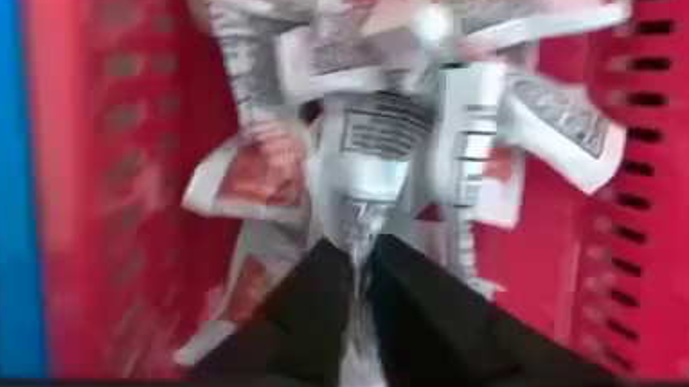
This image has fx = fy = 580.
Give me the range from the camera to the white packet at [560, 128]. I need it in centimetres. Roughly is fine.
11 cm.
In the real world, how long is the white packet at [560, 128] (centimetres)? Roughly is fine.
I make the white packet at [560, 128] about 3 cm.
Is the white packet at [560, 128]'s width under 3.6 cm? Write 1 for yes and 0 for no.
1
